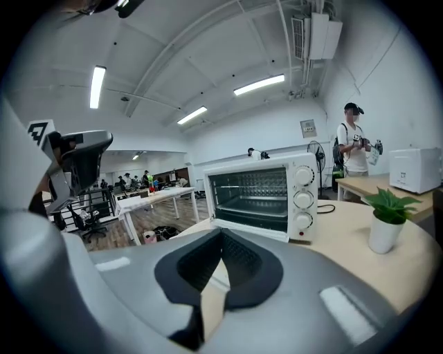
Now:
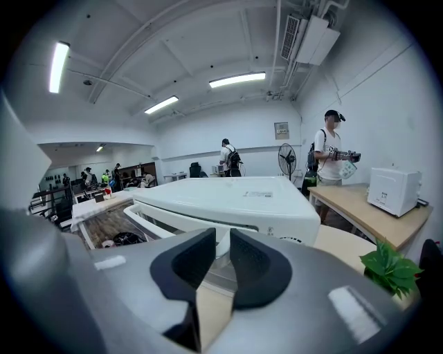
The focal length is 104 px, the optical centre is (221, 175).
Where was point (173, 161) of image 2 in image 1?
[204, 166]
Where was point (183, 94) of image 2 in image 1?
[210, 104]
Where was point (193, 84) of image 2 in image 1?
[218, 93]
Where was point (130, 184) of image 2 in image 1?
[165, 188]
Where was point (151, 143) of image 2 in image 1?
[183, 150]
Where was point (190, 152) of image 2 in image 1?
[220, 156]
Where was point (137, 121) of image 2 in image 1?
[170, 131]
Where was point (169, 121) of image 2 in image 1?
[199, 129]
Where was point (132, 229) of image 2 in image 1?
[169, 224]
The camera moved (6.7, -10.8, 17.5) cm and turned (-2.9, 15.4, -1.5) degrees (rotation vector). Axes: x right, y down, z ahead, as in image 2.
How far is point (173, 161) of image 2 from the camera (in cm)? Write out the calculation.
Same point in image 1: (204, 166)
Lens distortion: small
Corrected for the turn = (204, 166) rotated by (2.9, -15.4, 1.5) degrees = (173, 159)
Parallax in y = 159 - 161 = -2 px, too small to triangulate
Depth by eye ≈ 438.8 cm
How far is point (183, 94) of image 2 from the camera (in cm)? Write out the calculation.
Same point in image 1: (210, 104)
Lens distortion: too large to triangulate
Depth by eye ≈ 269.3 cm
